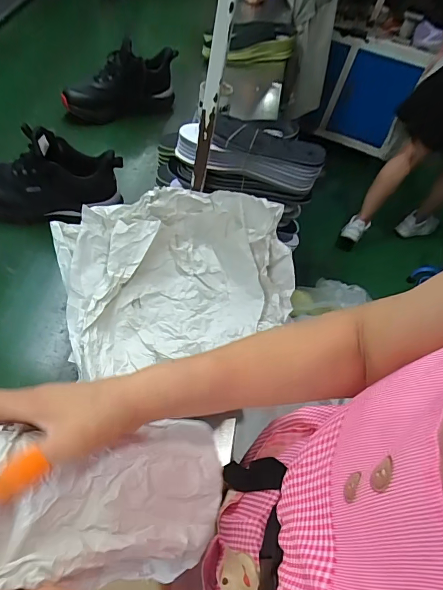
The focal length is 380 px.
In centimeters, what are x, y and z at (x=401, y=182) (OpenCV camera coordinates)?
(69.0, -40.7, 188.4)

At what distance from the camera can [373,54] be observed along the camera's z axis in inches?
81.99

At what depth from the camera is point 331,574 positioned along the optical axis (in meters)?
0.186

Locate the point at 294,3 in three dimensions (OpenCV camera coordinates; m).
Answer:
(0.228, -1.047, 1.835)

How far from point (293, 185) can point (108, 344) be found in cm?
41.5

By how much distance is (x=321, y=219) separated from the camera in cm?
239.5

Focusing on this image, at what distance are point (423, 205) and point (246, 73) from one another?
1.019 metres

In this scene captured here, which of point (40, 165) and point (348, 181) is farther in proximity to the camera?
point (348, 181)

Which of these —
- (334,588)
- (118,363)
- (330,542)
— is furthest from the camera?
(118,363)

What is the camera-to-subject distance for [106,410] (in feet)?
0.783

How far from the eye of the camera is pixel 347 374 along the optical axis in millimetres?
337

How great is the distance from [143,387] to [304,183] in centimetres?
56.8

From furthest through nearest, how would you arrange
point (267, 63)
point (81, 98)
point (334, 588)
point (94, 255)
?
point (267, 63) → point (81, 98) → point (94, 255) → point (334, 588)

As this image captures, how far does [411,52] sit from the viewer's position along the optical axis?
6.848 feet

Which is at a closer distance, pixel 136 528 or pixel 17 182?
pixel 136 528

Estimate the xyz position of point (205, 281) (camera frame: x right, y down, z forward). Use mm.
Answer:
(-34, -12, 667)

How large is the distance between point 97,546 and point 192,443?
0.421ft

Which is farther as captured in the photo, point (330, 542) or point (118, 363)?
point (118, 363)

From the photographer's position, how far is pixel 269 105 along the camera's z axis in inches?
54.97

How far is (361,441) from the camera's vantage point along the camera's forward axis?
0.703ft

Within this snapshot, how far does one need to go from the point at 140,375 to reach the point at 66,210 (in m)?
0.667

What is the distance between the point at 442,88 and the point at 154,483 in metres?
1.846

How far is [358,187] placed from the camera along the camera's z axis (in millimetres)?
2330
